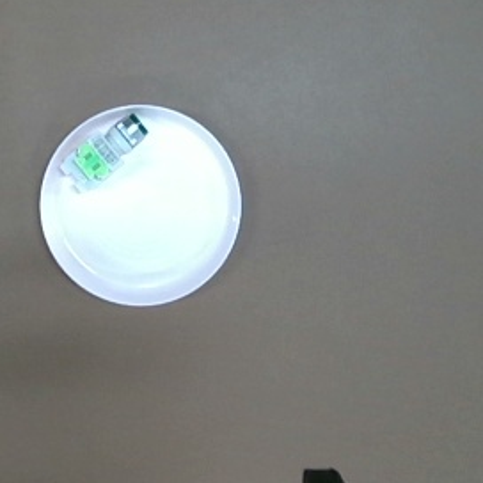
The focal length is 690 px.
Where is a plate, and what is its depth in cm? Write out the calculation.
Position in the image: (144, 238)
Edges: (41, 205), (240, 205)
Size in the image = 240 - 41 = 199 px
Physical size: about 18.3 cm
Depth = focal length * physical size / size in the image = 690 * 18.3 / 199 = 63.5 cm
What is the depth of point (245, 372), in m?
0.664
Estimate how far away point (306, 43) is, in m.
0.629
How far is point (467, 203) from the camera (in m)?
0.643
